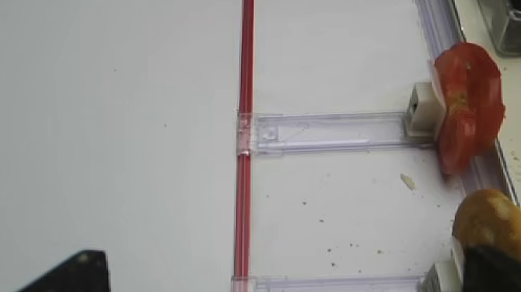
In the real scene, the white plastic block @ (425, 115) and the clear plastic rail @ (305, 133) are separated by 9.3 cm, point to point.
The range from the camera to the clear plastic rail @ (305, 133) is 41.0 cm.
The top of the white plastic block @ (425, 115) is 4.5 cm above the table.
